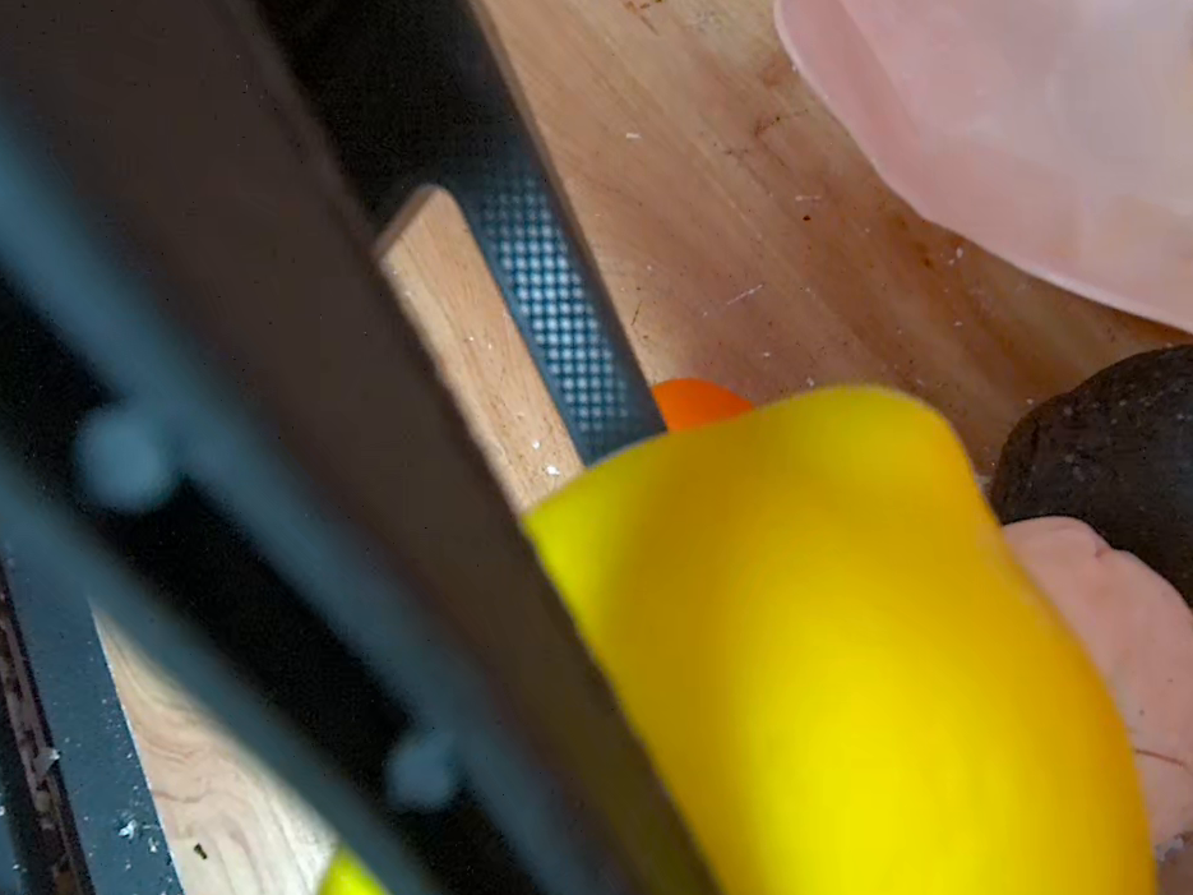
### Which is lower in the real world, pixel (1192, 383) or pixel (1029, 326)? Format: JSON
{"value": "pixel (1029, 326)"}

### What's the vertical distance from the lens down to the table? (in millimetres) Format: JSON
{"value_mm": 233}

